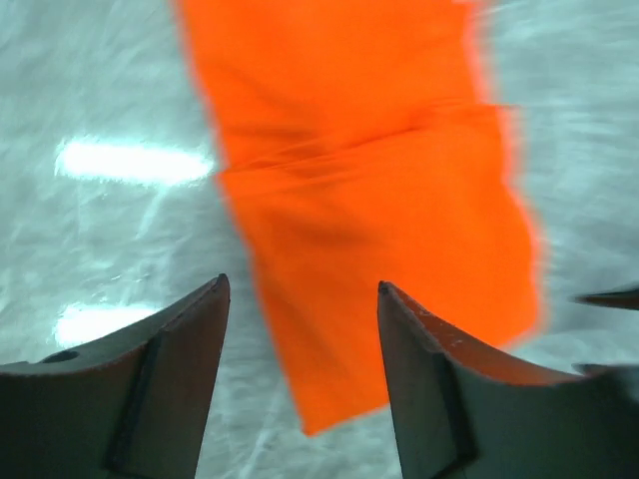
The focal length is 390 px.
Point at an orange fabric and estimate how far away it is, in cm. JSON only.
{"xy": [362, 179], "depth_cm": 28.3}
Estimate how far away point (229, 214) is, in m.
0.28
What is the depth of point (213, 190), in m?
0.28
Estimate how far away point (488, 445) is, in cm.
5.8
